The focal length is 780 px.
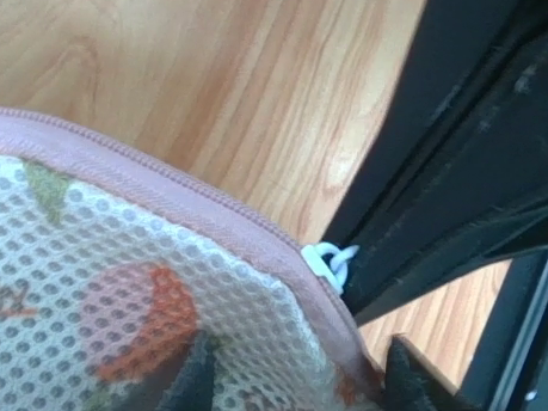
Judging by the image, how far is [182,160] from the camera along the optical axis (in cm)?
25.2

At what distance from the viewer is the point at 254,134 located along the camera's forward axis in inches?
10.19

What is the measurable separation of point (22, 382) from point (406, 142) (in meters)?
0.081

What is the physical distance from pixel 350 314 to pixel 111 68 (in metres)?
0.146

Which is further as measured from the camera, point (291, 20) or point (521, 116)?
point (291, 20)

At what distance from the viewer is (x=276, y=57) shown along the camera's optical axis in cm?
26.1

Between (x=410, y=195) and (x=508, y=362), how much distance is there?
188 millimetres

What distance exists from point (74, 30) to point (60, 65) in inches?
0.46

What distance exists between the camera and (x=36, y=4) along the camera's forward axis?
24.3cm

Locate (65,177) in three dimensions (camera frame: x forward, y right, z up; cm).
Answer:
(14.1, -3.7, 0.5)

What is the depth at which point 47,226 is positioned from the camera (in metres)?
0.141

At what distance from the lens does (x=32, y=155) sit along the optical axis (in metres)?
0.142

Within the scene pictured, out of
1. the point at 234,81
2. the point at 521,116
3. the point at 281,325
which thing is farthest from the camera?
the point at 234,81

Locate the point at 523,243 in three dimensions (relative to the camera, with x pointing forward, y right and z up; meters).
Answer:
(0.139, 0.045, -0.007)

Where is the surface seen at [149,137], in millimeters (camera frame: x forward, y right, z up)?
(250, -39, 21)

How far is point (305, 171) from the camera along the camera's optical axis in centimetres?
26.3

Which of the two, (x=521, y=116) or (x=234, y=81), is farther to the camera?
(x=234, y=81)

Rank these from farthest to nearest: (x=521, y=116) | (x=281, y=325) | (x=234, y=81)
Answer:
(x=234, y=81) > (x=281, y=325) > (x=521, y=116)

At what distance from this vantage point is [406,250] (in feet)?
0.397

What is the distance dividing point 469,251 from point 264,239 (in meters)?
0.035

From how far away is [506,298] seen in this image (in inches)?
11.12

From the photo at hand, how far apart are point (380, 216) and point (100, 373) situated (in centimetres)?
5.9
